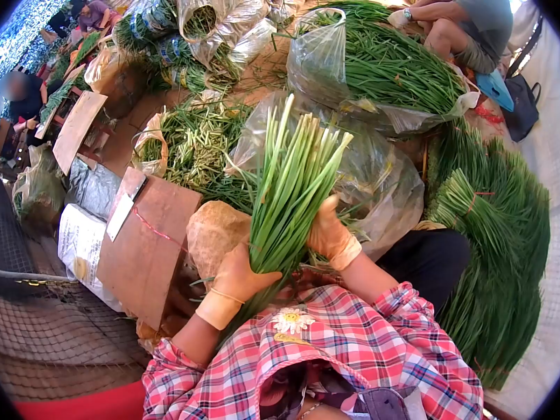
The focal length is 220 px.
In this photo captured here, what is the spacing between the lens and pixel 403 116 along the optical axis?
1.534 ft

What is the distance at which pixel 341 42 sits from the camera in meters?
0.40

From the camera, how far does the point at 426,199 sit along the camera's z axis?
0.69 meters

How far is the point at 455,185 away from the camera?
545 mm

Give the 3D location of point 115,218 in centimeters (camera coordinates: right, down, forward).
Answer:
(-58.0, 3.2, 59.3)

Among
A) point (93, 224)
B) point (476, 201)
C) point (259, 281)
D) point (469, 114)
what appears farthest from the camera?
point (469, 114)

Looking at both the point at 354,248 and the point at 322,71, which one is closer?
the point at 354,248

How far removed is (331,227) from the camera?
0.32 m

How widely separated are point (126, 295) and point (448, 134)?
4.410 feet

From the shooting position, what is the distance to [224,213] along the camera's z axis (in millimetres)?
446

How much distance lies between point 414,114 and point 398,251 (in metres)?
0.37

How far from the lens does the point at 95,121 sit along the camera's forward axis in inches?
41.69

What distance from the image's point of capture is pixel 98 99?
749 mm

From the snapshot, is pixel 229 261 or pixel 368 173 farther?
pixel 368 173

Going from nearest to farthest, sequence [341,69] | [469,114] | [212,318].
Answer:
[212,318], [341,69], [469,114]

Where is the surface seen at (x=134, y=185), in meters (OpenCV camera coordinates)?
(-0.501, -0.083, 0.616)

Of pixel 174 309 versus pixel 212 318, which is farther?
pixel 174 309

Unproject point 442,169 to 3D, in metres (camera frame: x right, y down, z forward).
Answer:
(0.647, -0.159, 0.662)

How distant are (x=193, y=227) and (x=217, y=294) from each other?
0.19 meters

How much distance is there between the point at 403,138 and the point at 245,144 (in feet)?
2.21

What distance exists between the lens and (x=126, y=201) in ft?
1.98

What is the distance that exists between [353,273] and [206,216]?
0.31 metres

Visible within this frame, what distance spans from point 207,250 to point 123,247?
1.333 feet
